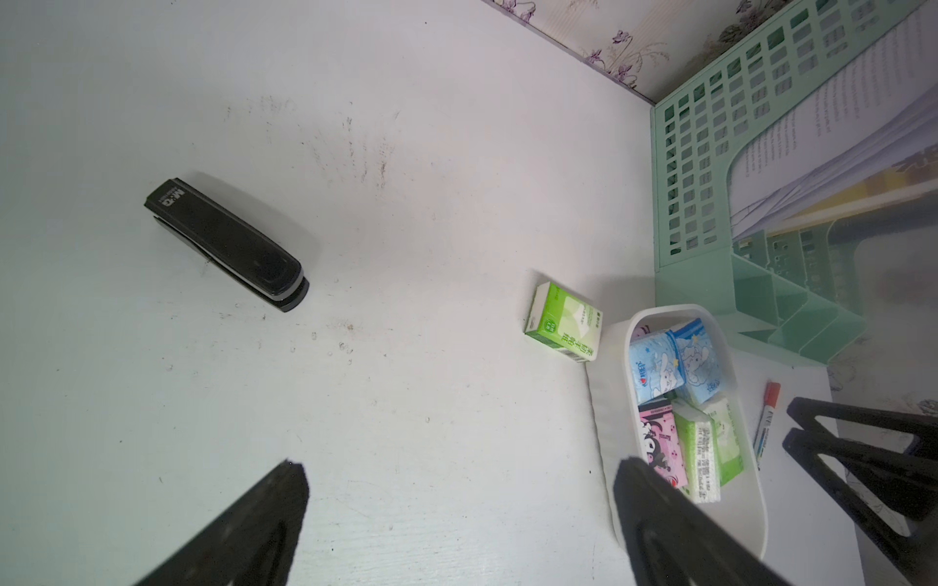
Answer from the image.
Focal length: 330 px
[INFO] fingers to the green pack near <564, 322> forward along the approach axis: 21 centimetres.
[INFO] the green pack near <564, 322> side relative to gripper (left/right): Right.
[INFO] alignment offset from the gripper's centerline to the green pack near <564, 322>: Right by 10 centimetres; down by 9 centimetres.
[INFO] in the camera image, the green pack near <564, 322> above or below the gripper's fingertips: Above.
